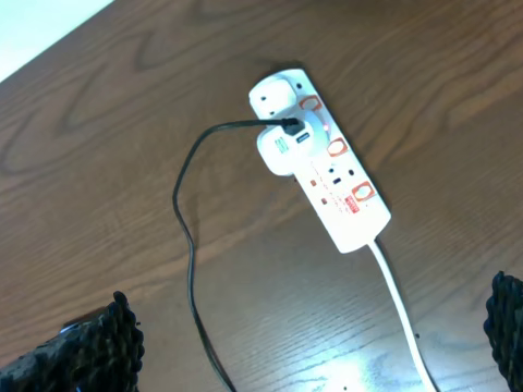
### Determine the axial distance between the fingertips and the white adapter at (311, 154). I need it in inches.
10.2

### Where is the white adapter at (311, 154) left-right relative to the gripper fingers, and how far, in inches? Use signs: + is left.
-0.3

